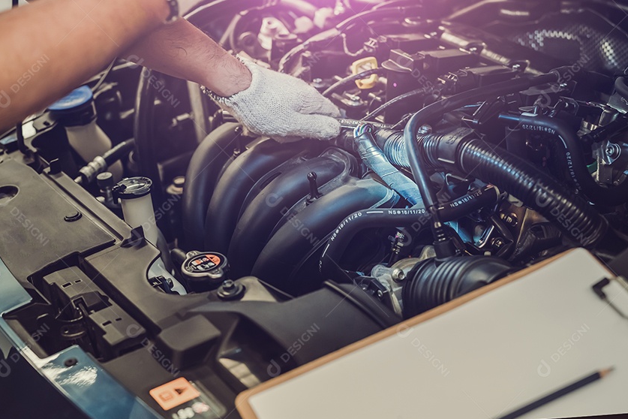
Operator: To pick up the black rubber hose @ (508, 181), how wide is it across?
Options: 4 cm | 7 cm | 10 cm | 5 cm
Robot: 4 cm
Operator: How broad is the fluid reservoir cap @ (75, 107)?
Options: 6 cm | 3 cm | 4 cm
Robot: 6 cm
